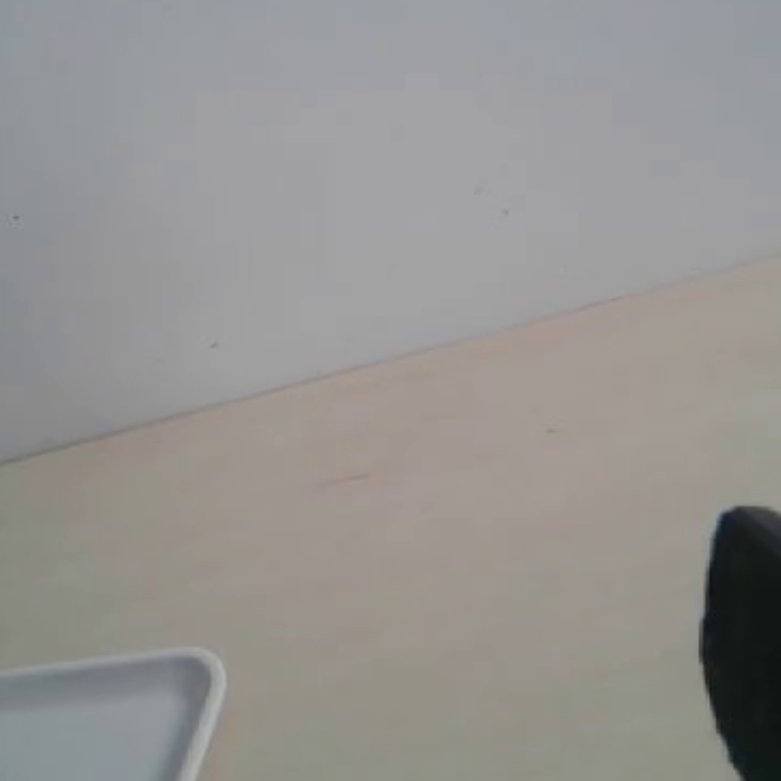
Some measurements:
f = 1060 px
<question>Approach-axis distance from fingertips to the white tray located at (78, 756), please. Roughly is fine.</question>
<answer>10 inches.</answer>
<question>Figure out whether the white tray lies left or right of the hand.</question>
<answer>Left.</answer>
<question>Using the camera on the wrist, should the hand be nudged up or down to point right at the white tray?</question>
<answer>Down.</answer>
